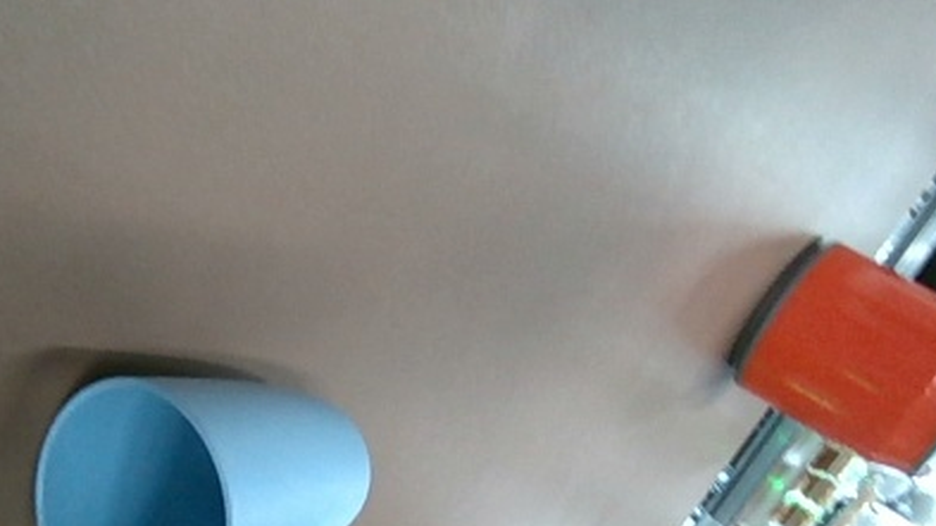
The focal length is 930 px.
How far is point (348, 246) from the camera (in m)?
0.345
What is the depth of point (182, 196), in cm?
26.9
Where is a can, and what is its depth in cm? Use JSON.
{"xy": [870, 355], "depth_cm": 90.2}
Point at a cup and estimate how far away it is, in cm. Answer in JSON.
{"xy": [196, 503], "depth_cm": 33.3}
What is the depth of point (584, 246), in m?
0.512
